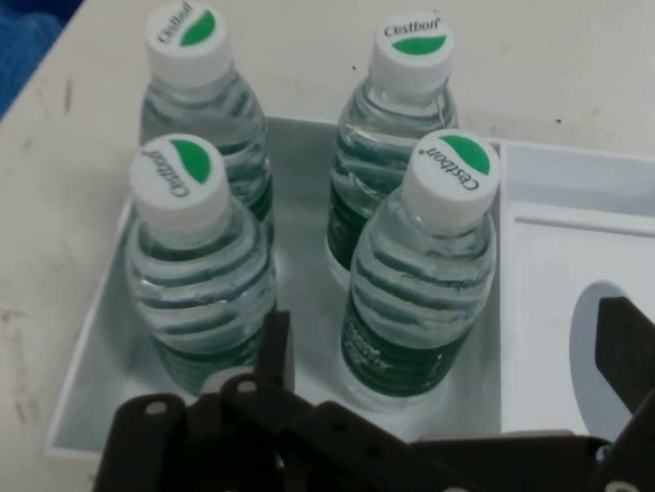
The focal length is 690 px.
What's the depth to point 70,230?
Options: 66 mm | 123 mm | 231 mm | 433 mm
433 mm

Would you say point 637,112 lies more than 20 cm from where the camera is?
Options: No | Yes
Yes

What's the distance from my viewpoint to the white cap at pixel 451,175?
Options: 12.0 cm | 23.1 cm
23.1 cm

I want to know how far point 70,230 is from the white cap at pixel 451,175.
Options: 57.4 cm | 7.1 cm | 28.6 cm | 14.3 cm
28.6 cm

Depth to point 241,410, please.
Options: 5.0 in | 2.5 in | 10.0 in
5.0 in

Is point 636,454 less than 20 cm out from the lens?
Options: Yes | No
Yes

